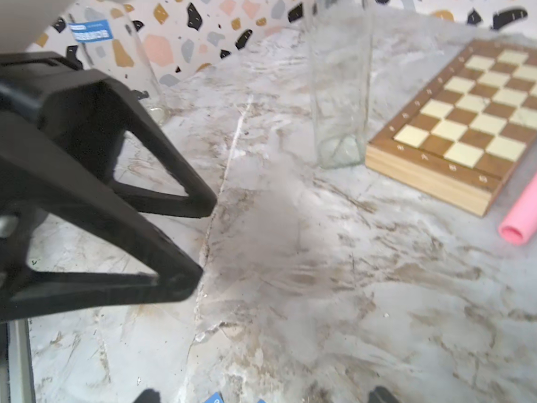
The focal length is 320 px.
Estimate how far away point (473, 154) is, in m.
0.29
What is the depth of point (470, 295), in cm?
24.4
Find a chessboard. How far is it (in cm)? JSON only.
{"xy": [452, 146], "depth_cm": 30.2}
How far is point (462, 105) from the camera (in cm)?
33.4
